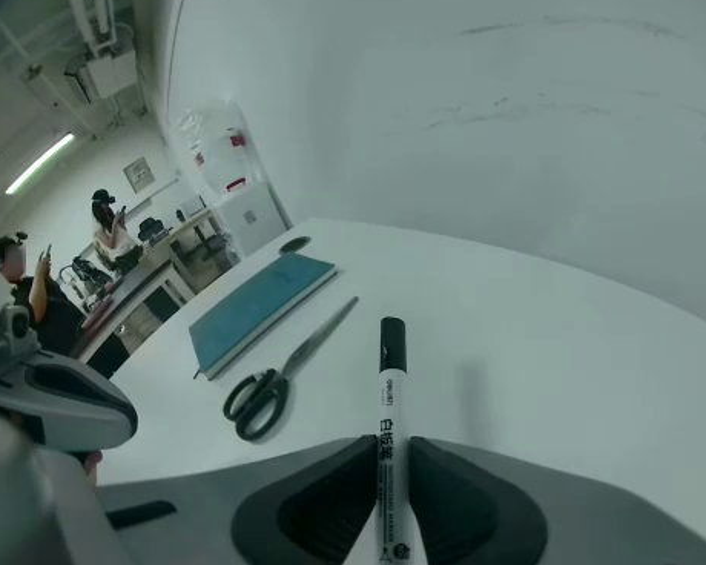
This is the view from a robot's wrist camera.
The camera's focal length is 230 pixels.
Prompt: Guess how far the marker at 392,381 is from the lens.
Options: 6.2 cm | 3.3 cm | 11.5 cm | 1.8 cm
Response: 11.5 cm

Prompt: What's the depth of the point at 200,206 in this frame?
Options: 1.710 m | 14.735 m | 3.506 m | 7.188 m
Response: 3.506 m

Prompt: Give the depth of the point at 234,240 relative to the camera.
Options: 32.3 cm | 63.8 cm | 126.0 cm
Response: 126.0 cm

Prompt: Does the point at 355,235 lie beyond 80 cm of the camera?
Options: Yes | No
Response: No

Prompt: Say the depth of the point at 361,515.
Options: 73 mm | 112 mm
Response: 73 mm

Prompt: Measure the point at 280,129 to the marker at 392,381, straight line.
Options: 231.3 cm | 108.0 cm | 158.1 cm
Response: 108.0 cm

